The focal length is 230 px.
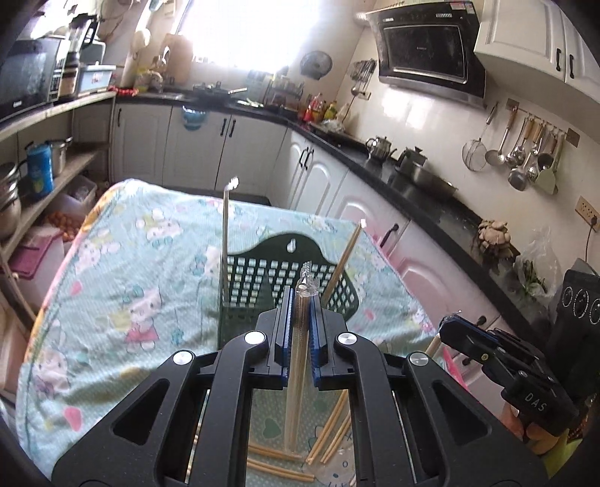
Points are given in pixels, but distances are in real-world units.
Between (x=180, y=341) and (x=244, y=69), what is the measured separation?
2120mm

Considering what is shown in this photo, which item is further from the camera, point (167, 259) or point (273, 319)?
point (167, 259)

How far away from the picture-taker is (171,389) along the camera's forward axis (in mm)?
48

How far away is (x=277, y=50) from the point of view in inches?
62.94

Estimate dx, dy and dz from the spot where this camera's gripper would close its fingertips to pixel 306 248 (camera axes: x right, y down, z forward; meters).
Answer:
(0.010, -0.022, 0.178)

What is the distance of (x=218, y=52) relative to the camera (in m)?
1.44

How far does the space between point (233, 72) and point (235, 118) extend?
689mm

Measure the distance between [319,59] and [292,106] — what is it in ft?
1.86

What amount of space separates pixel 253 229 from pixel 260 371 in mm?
503

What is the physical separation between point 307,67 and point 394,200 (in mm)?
1782

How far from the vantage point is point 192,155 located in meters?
1.41

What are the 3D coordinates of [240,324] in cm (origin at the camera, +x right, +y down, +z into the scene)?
(-7.1, 10.3, 26.0)

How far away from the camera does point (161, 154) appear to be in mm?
1306

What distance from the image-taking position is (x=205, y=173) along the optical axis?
152.9 centimetres

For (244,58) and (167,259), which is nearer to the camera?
(167,259)

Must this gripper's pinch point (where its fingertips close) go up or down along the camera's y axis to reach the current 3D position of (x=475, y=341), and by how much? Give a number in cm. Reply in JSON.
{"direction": "down", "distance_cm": 3.3}

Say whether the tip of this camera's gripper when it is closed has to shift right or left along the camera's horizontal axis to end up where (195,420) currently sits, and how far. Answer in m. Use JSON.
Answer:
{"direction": "left", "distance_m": 0.032}

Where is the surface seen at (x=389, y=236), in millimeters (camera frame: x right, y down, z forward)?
(293, -8, 715)

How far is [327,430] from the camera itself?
0.23 meters

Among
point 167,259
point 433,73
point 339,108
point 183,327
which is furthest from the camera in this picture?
point 339,108

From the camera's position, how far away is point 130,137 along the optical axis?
1.13 meters

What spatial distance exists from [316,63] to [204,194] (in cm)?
155.3

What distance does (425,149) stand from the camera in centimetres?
113.4

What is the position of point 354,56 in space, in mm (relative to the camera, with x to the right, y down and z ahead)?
(537, -1788, 1697)

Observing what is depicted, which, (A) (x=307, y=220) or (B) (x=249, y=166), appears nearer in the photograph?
(A) (x=307, y=220)

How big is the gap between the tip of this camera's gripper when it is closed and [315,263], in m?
0.20

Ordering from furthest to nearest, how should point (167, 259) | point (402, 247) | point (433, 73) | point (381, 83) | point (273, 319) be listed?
1. point (381, 83)
2. point (433, 73)
3. point (402, 247)
4. point (167, 259)
5. point (273, 319)
